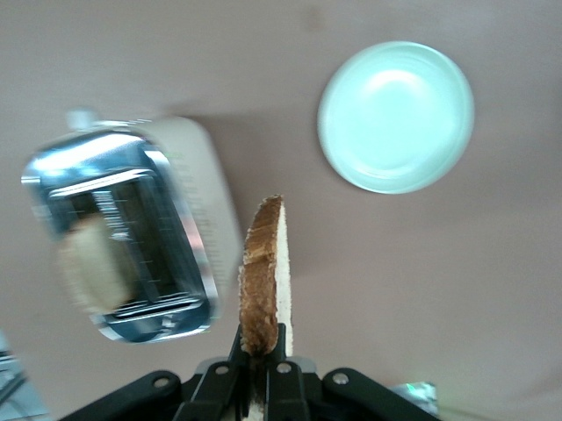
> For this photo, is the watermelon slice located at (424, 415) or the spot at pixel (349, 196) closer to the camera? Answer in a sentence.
I can't tell, because I don't see any watermelon slice.
